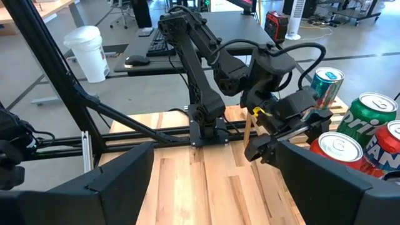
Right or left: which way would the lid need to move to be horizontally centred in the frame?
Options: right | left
left

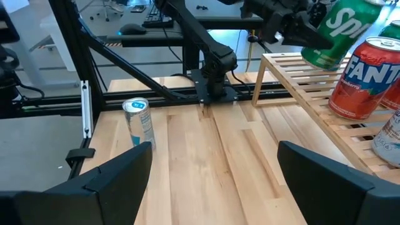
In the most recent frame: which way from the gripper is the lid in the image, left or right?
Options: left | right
left

